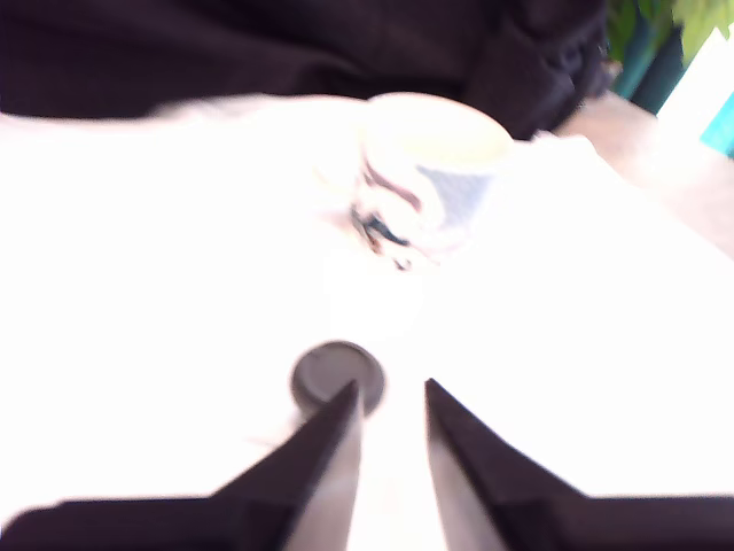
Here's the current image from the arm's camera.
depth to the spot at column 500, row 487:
80 mm
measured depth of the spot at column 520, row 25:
490 mm
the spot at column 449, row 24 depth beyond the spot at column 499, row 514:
402 mm
